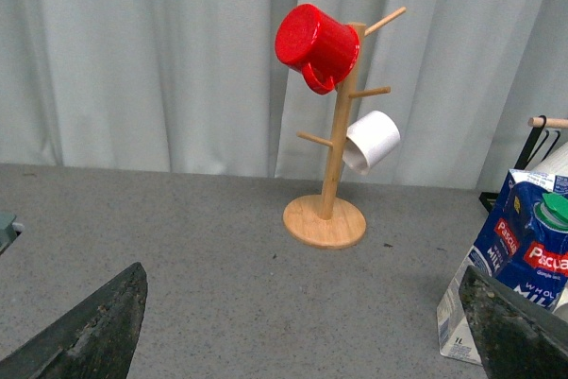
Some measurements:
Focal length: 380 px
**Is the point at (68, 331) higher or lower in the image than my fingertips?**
lower

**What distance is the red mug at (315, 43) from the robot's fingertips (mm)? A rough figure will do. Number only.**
343

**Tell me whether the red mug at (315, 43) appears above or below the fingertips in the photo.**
above

